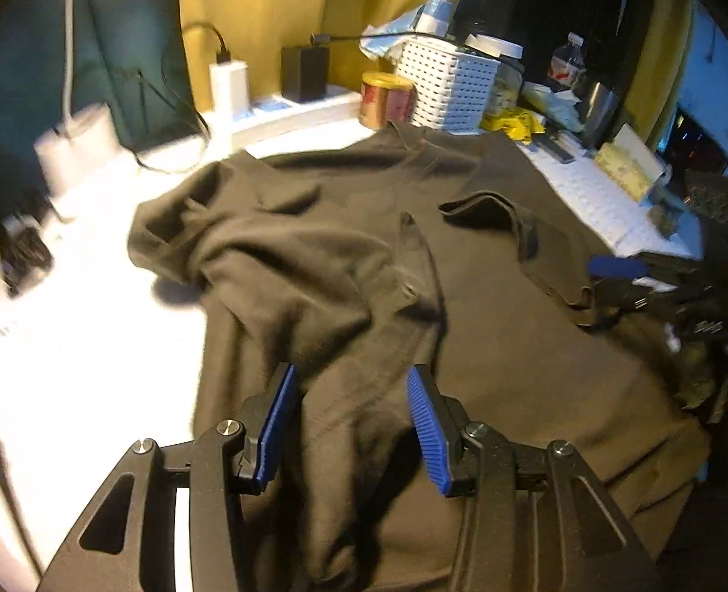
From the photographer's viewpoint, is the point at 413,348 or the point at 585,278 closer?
the point at 413,348

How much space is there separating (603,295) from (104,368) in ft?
1.05

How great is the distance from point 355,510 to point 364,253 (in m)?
0.13

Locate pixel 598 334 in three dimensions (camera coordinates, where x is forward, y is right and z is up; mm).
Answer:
(182, 187, -31)

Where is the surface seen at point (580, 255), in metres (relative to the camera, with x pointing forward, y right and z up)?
(0.224, 0.203, 0.038)

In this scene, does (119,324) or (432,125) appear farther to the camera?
(432,125)

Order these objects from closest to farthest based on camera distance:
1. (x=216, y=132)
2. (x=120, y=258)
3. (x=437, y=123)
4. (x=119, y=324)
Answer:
(x=119, y=324), (x=120, y=258), (x=216, y=132), (x=437, y=123)

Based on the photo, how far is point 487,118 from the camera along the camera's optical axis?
0.34 metres

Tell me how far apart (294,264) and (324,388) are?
0.06 metres

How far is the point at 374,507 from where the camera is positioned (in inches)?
4.19

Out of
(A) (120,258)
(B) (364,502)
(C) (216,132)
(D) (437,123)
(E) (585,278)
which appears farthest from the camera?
(D) (437,123)

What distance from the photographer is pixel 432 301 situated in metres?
0.16

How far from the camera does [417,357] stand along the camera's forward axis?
147 mm

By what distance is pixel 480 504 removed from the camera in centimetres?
5.0

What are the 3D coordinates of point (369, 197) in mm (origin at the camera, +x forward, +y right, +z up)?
(218, 5, 75)

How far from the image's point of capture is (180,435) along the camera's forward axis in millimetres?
109

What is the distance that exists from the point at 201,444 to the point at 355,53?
0.40m

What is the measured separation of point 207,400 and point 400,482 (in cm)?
9.3

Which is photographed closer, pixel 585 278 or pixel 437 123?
pixel 585 278

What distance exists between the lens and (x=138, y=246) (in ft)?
0.42

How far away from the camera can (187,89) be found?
0.22 metres

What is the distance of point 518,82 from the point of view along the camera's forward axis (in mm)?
294

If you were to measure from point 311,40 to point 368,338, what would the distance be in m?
0.31
